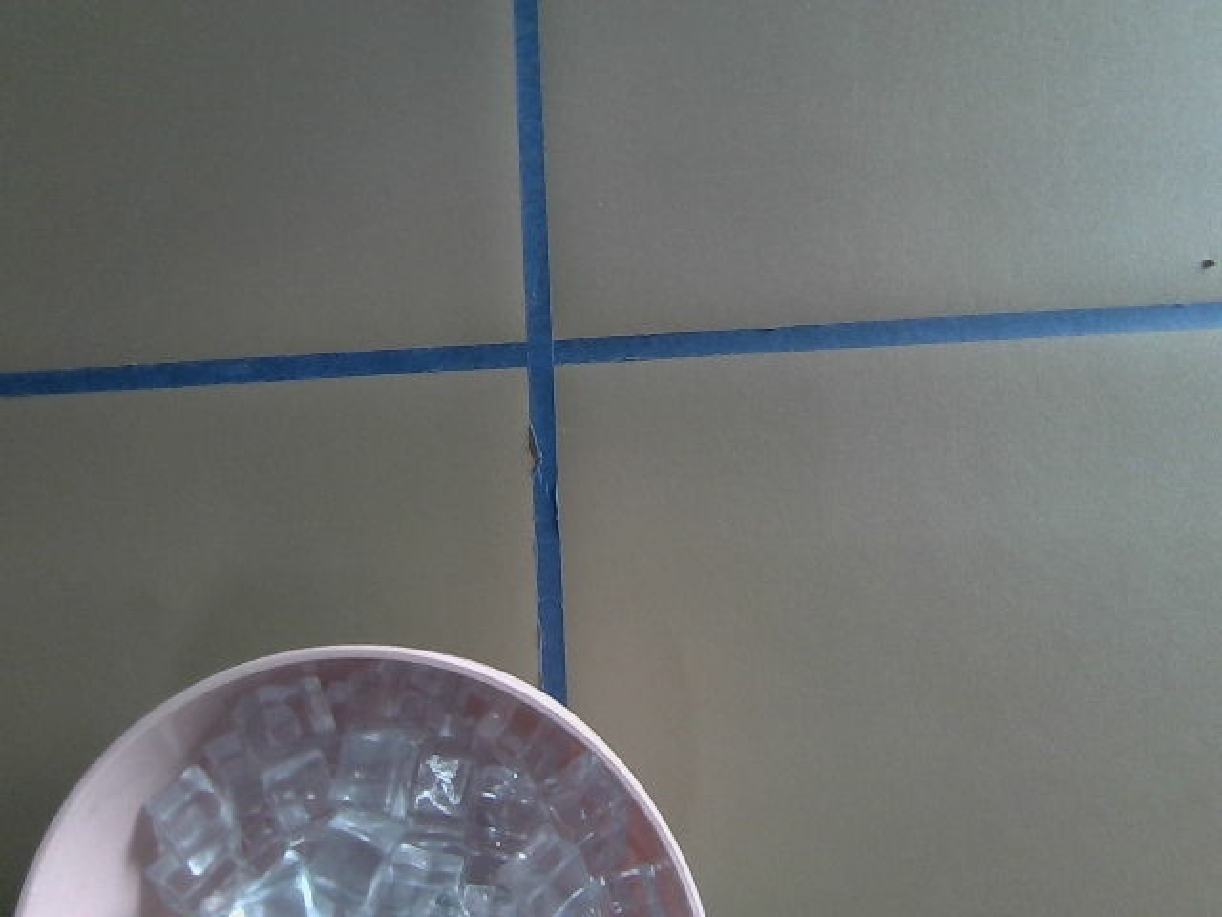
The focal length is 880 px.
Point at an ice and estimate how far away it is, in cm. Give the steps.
Position in the image: (380, 822)
Endpoints: (317, 833), (378, 869)
Size in pixels = √((378 − 317)² + (869 − 833)²) = 71 px
Physical size ≈ 2.3 cm
Distance = focal length × physical size / size in pixels = 880 × 2.3 / 71 = 28.5 cm
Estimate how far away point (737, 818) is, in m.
0.340
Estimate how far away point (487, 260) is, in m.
0.353
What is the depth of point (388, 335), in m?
0.354
